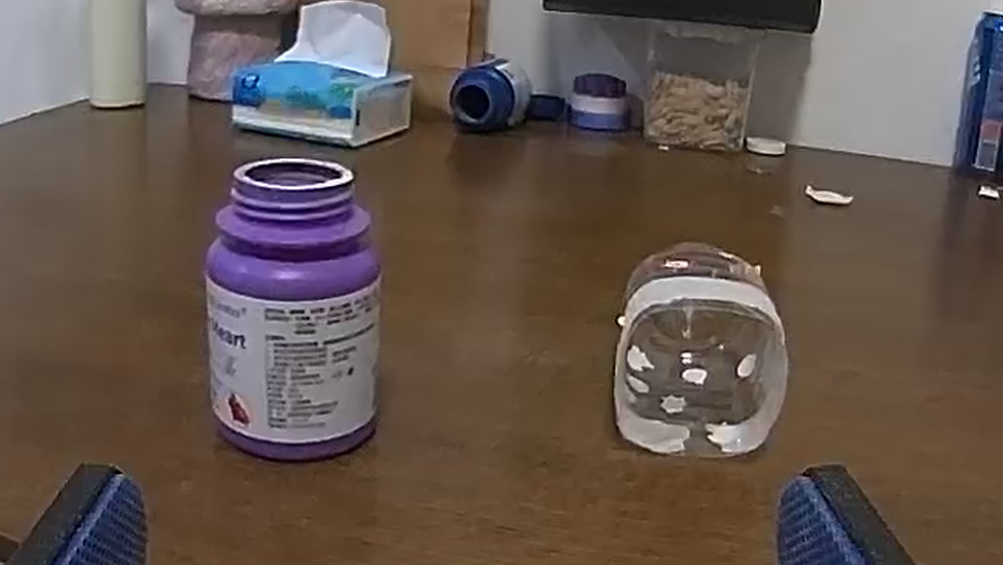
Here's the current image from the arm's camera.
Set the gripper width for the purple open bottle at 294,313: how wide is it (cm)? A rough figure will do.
6 cm
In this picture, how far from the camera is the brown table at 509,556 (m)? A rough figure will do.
0.28 m
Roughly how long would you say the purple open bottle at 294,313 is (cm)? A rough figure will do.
11 cm
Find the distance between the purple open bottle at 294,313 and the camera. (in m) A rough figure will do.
0.31 m
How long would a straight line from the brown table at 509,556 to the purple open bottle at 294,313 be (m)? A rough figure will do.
0.11 m
